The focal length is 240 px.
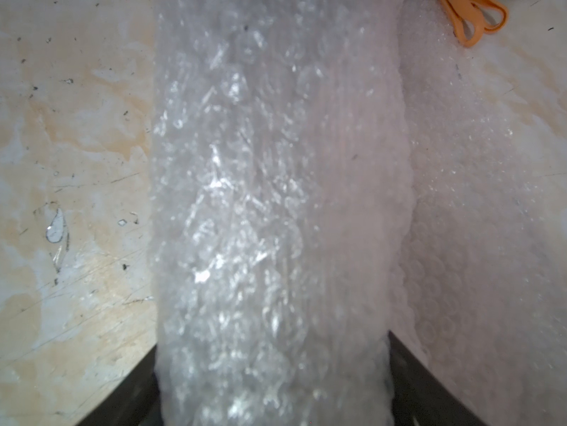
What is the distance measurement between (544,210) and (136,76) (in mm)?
280

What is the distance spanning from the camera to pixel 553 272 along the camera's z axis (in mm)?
157

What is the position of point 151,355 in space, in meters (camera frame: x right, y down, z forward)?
(-0.043, 0.043, 0.075)

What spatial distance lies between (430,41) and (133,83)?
216 millimetres

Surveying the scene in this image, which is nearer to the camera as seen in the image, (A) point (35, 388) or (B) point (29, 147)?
(A) point (35, 388)

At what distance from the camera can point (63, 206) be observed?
4.90 inches

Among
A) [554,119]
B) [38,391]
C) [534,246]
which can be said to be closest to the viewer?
[38,391]

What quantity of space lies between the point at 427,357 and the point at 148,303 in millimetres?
152

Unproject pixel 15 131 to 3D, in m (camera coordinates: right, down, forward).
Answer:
(-0.154, -0.043, 0.129)

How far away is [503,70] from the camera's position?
0.621 feet

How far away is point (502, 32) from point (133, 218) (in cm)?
30.3

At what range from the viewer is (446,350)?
13.7 centimetres

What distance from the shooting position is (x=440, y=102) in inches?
6.85

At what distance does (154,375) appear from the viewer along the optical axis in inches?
2.76

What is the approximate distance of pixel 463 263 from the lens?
0.493 feet

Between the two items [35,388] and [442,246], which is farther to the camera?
[442,246]

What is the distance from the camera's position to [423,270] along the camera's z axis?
14.5cm
